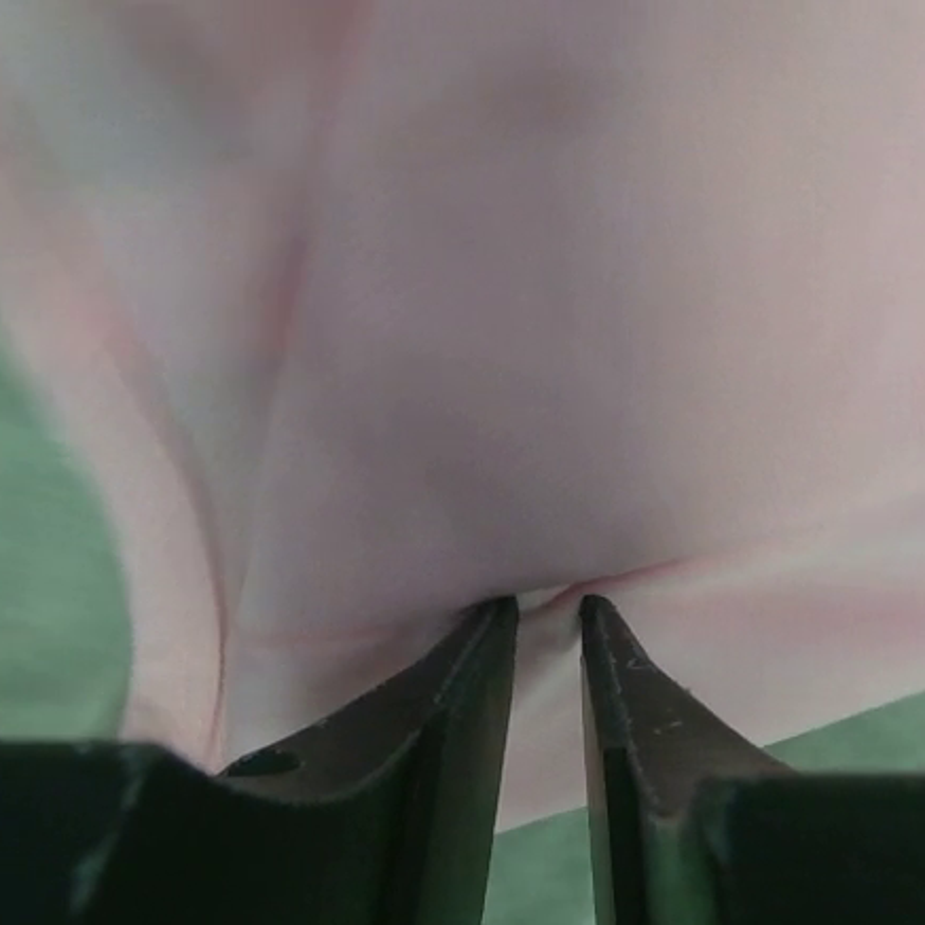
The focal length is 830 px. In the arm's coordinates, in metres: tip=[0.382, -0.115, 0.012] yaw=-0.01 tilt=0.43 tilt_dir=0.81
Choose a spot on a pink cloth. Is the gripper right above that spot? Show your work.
Pink cloth: pixel (824, 322)
Going straight down, the gripper lands at: (535, 595)
Offset right in the image ~ 0.050 m
Offset up in the image ~ 0.048 m
Image right, in the arm's axes = (cos(yaw), sin(yaw)) = (cos(-0.01), sin(-0.01)) = (1.000, -0.010)
Image up, in the arm's axes = (-sin(yaw), cos(yaw)) = (0.010, 1.000)
Move = offset right * image right + offset up * image up = 0.050 * (1.000, -0.010) + 0.048 * (0.010, 1.000) = (0.050, 0.048) m
Target = tip + move = (0.382, -0.115) + (0.050, 0.048) = (0.432, -0.067) m
Length of the move = sqrt(0.050**2 + 0.048**2) = 0.069 m
Lined up (within 0.02 m)? 0.069 >= 0.02, so no
